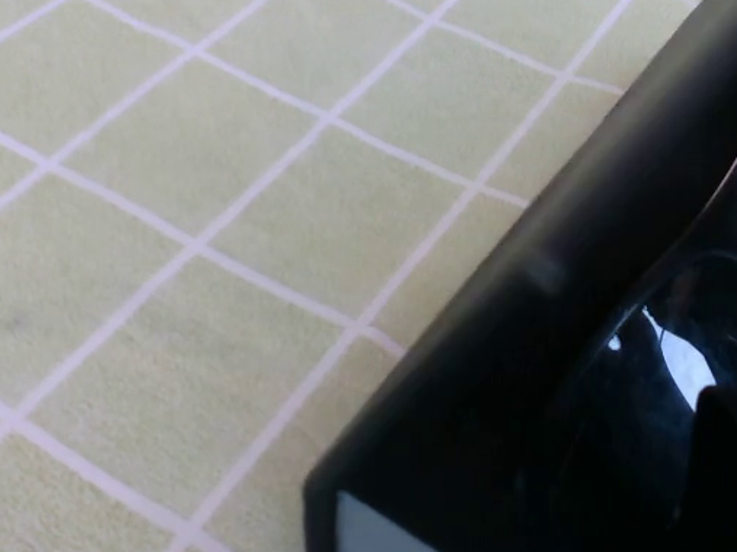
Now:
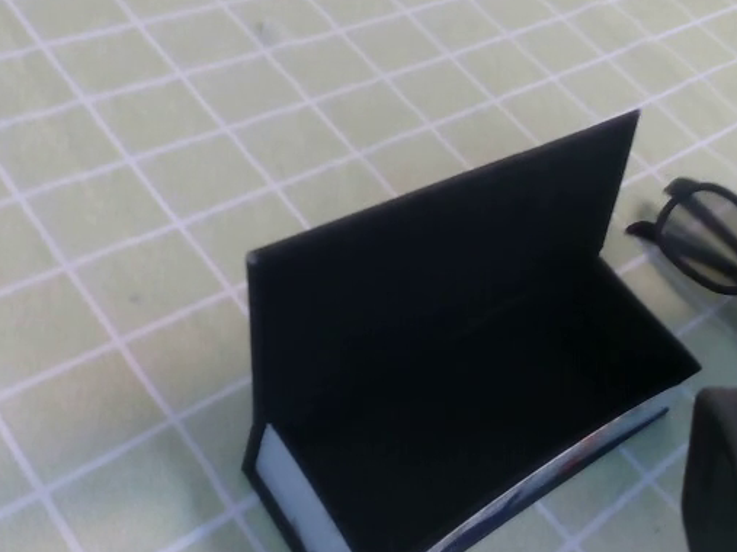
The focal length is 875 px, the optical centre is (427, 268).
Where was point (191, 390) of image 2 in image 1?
[196, 457]
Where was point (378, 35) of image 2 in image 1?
out of view
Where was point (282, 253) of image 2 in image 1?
moved
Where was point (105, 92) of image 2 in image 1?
out of view
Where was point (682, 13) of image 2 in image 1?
out of view
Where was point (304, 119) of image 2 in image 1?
out of view
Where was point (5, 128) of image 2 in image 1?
out of view
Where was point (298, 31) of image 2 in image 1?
out of view
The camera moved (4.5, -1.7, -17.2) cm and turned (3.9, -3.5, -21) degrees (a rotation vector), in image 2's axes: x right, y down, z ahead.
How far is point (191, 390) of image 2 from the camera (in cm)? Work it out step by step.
Same point in image 1: (196, 457)
Lens distortion: small
With the camera's turn undone = (196, 457) rotated by (-3.9, 3.5, 21) degrees = (186, 429)
Parallax in y = 429 − 390 = 39 px
Pixels from centre = 429 − 268 = 161 px
Depth = (focal length × move down − pixels from centre × move ahead) ÷ parallax = (875 × (-1.7) − 161 × (-17.2)) ÷ 39 = (-1487.5 − (-2769.2)) ÷ 39 = 1281.7 ÷ 39 = 32.9 cm
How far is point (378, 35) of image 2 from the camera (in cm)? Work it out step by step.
Same point in image 1: out of view, so can't triangulate
Depth by eye ≈ 48.0 cm
